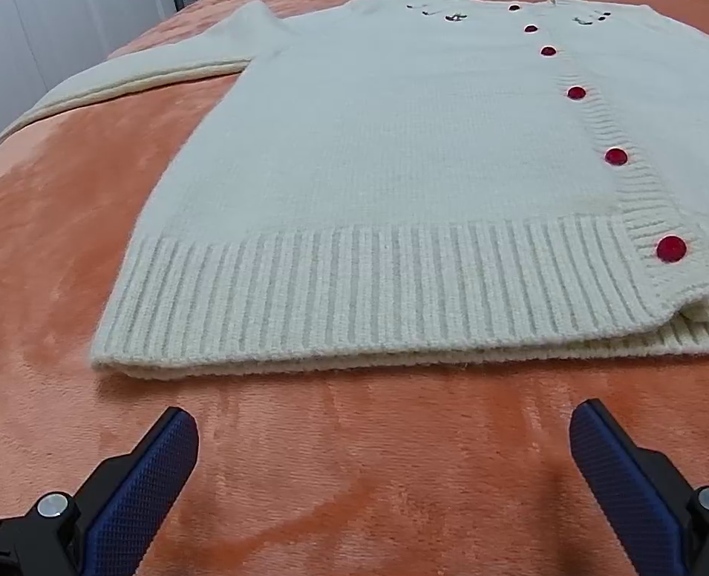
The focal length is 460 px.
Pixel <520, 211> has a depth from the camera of 7.0 inches.
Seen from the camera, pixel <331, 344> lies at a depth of 5.6 inches.
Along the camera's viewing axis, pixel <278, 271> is 6.7 inches out.
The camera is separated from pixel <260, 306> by 6.2 inches.
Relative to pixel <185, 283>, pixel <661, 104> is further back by 2.8 inches.
